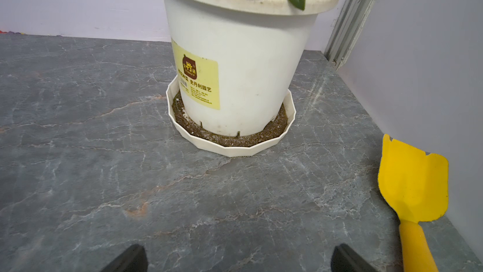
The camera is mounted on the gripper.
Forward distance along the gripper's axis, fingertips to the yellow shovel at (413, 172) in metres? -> 0.123
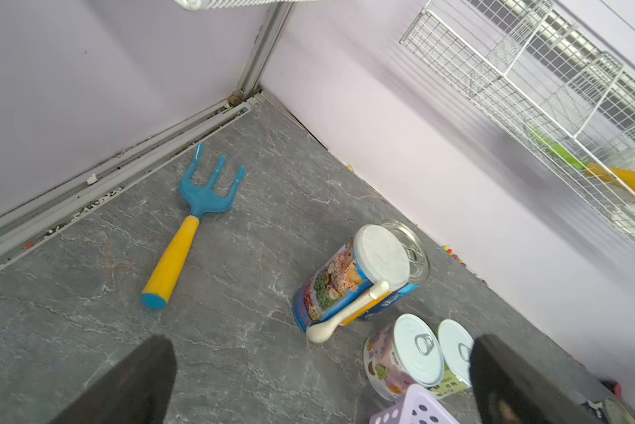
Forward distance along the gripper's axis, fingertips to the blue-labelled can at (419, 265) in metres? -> 0.243
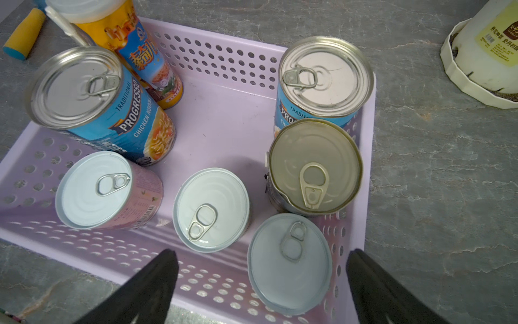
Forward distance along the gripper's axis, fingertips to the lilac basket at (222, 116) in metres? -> 0.211
